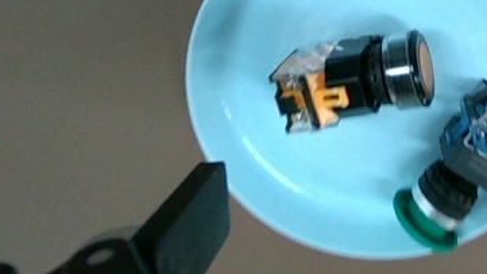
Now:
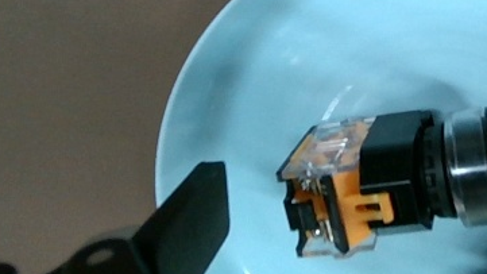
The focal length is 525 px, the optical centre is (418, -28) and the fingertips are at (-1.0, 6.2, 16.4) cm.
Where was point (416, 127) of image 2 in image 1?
[365, 45]
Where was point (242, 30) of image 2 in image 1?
out of view
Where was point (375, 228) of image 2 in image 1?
[338, 111]
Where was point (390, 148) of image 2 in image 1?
[345, 59]
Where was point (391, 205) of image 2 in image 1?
[347, 95]
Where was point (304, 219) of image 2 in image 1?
[289, 107]
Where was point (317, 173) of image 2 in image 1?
[296, 75]
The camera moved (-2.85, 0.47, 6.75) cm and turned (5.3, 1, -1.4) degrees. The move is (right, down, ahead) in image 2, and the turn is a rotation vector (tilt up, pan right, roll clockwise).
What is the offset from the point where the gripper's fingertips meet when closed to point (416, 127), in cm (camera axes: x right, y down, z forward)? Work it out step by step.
Same point in image 1: (365, 45)
Lens distortion: small
Corrected for the turn = (365, 45) rotated by (-5.3, -1, 1.4) degrees = (352, 94)
Parallax in x = 352 − 416 = -64 px
Pixels from centre = 352 − 418 = -66 px
Depth = (focal length × move right − pixels from centre × move ahead) ÷ parallax = (525 × (-2.85) − (-66) × 6.75) ÷ (-64) = (-1496.25 − (-445.5)) ÷ (-64) = -1050.75 ÷ (-64) = 16.4 cm
Right of the camera = (x − centre x) × depth ÷ focal length = (416 − 418) × 16.4 ÷ 525 = -0.1 cm
Down from the camera = (y − centre y) × depth ÷ focal length = (127 − (-28)) × 16.4 ÷ 525 = 4.8 cm
From the fingertips = (right, down, depth) − fingertips = (-0.1, 4.8, 16.4) − (-1.0, 6.2, 16.4) = (0.9, -1.4, 0.0) cm
Between the fingers? maybe
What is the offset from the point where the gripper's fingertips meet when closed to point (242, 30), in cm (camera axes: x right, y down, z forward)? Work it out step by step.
Same point in image 1: out of view, so can't triangulate
Depth ≈ 17.2 cm
Right of the camera = (x − centre x) × depth ÷ focal length = (242 − 418) × 17.2 ÷ 525 = -5.8 cm
Down from the camera = (y − centre y) × depth ÷ focal length = (30 − (-28)) × 17.2 ÷ 525 = 1.9 cm
From the fingertips = (right, down, depth) − fingertips = (-5.8, 1.9, 17.2) − (-1.0, 6.2, 16.4) = (-4.8, -4.3, 0.8) cm
Between the fingers? no
